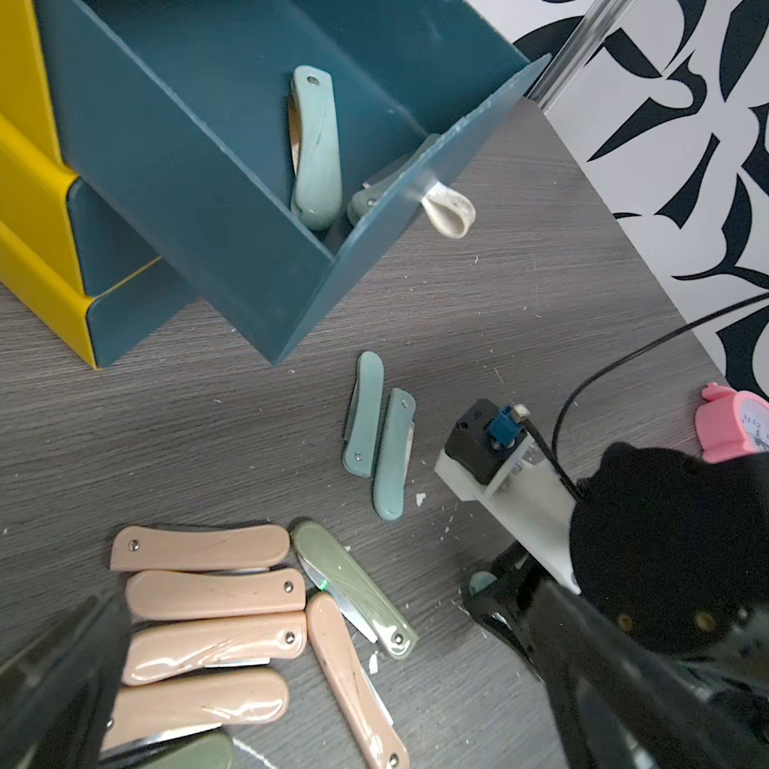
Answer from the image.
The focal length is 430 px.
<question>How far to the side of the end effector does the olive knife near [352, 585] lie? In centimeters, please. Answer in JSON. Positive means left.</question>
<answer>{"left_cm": -1.8}</answer>
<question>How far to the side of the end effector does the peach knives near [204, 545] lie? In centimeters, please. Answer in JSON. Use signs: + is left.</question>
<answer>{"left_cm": 7.0}</answer>
